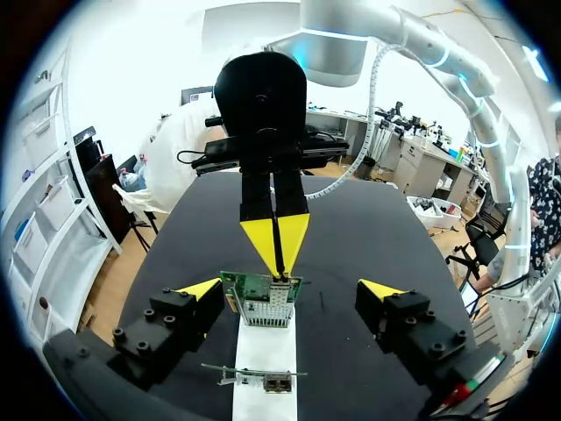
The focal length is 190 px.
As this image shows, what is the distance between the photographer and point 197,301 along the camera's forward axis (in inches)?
2.77

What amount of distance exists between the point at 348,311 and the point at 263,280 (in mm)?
194

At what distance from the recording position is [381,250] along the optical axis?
0.361m

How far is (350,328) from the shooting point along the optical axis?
233mm

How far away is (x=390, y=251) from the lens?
0.358m

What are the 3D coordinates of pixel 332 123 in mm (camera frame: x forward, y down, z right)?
(2339, -1293, 617)

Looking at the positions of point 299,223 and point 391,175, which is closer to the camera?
point 299,223

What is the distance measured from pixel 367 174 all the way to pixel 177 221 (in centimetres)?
228.1

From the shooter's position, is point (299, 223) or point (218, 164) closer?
point (299, 223)

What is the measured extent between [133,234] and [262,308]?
175.6cm

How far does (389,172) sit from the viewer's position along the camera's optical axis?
240.7 centimetres

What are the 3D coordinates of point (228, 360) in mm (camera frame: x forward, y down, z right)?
(183, 200, -83)

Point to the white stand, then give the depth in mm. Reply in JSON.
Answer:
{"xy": [266, 354], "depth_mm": 193}

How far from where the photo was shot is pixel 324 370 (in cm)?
18.2

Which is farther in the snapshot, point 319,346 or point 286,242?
point 319,346

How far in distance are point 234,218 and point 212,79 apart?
2881mm

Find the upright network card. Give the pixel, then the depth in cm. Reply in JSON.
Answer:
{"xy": [261, 288], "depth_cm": 14.6}

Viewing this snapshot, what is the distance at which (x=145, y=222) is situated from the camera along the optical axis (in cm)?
62.2

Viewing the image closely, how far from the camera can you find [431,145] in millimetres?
1697
